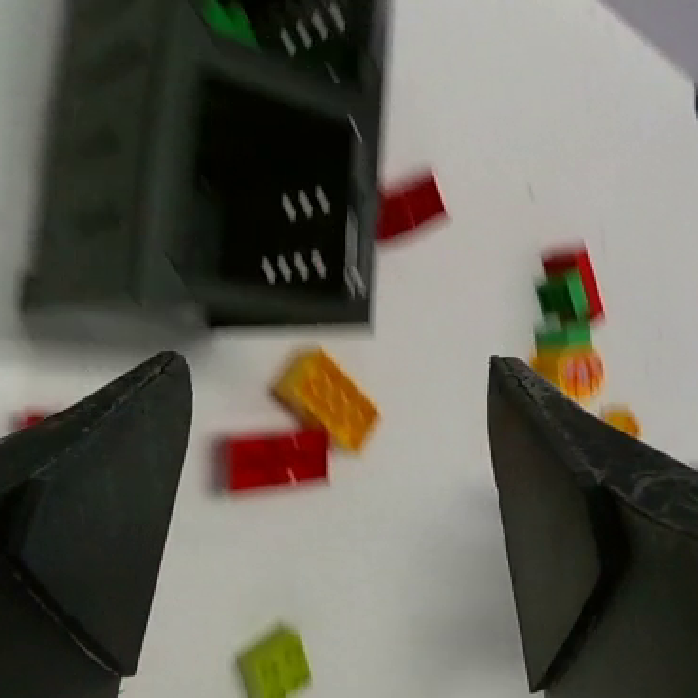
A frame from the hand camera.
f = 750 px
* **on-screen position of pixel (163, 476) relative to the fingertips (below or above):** below
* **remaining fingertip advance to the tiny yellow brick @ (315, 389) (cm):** 14.4
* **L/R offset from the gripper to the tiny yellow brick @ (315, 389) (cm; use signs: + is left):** +2.3
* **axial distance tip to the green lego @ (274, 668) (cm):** 1.2
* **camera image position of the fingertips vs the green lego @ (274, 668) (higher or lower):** higher
